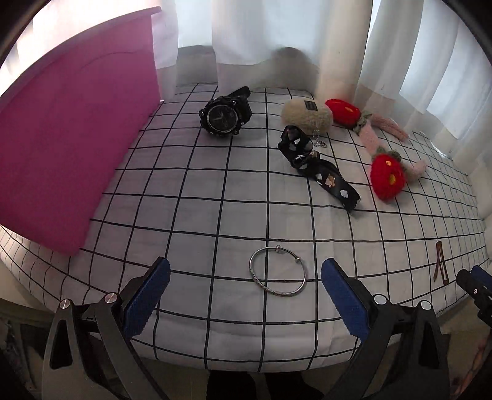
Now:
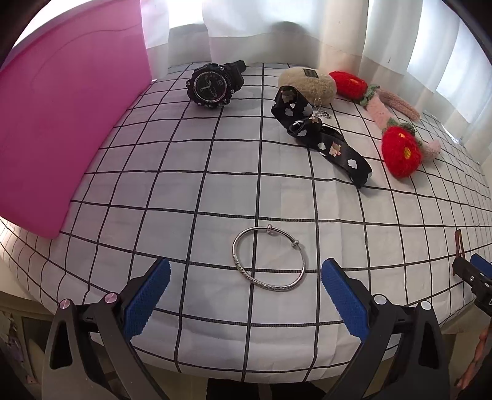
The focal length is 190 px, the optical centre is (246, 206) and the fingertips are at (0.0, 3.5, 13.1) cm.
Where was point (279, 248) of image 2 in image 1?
[285, 263]
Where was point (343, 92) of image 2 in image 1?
[338, 120]
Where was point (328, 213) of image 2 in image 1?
[324, 234]
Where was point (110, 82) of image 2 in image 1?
[124, 105]
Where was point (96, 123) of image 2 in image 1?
[112, 145]
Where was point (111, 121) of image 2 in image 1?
[125, 142]
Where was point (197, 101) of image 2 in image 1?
[210, 130]
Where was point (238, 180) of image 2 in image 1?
[251, 208]
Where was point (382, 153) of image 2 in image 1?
[370, 179]
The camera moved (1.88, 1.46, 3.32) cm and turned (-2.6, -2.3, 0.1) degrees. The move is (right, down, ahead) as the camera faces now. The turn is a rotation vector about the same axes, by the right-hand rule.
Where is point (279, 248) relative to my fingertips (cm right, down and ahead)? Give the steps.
Match in image 1: (285, 263)
Lens distortion: too large to triangulate
Depth ≈ 13.2 cm
Right of the camera = (x - centre x) · depth / focal length = (279 - 246) · 13.2 / 190 = 2.3 cm
Down from the camera = (y - centre y) · depth / focal length = (248 - 206) · 13.2 / 190 = 2.9 cm
From the fingertips = (right, down, depth) - fingertips = (2.3, 2.9, 13.2) - (0.0, 3.5, 13.1) = (2.3, -0.6, 0.1) cm
Between the fingers? maybe
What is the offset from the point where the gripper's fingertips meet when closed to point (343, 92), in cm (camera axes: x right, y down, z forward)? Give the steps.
Match in image 1: (338, 120)
Lens distortion: too large to triangulate
Depth ≈ 21.2 cm
Right of the camera ≈ 14.1 cm
Down from the camera ≈ -16.6 cm
From the fingertips = (right, down, depth) - fingertips = (14.1, -16.6, 21.2) - (0.0, 3.5, 13.1) = (14.1, -20.1, 8.1) cm
Between the fingers? no
